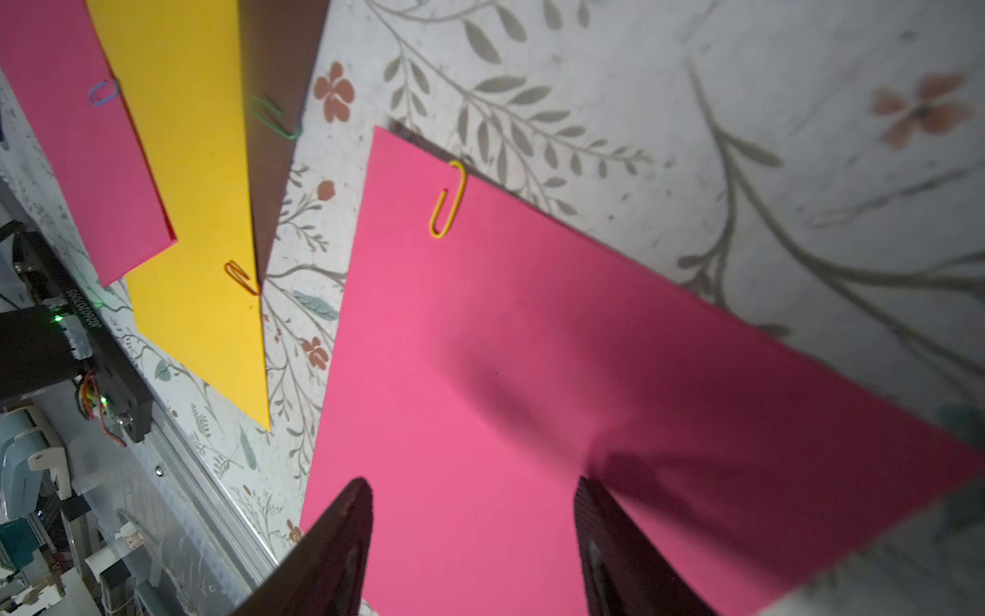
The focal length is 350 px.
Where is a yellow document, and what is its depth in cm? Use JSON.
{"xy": [169, 43], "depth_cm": 14.1}
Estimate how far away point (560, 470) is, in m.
0.105
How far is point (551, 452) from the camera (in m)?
0.105
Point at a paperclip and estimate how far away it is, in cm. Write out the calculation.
Pixel: (234, 270)
Edges: (226, 262), (259, 295)
Span in the image = √((259 - 226)² + (295 - 262)²) = 47 px
True span ≈ 2.3 cm
Distance from the camera = focal length · true span / span in the image = 350 · 2.3 / 47 = 17.1 cm
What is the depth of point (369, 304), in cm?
12.6
